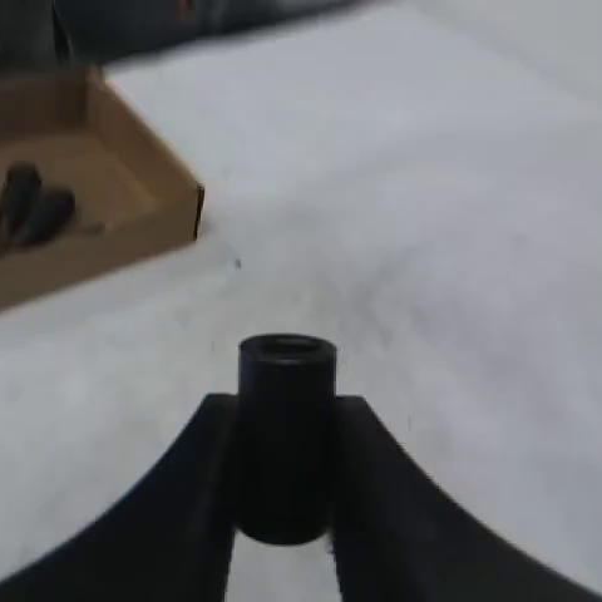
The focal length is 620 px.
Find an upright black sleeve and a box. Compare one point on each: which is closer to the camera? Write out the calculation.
Upright black sleeve: at (286, 439), depth ≈ 10.3 cm
Box: at (126, 256), depth ≈ 36.6 cm
Comparison: 10.3 < 36.6
Answer: upright black sleeve
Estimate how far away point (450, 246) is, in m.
0.441
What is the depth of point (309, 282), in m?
0.390
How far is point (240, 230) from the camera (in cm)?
41.6
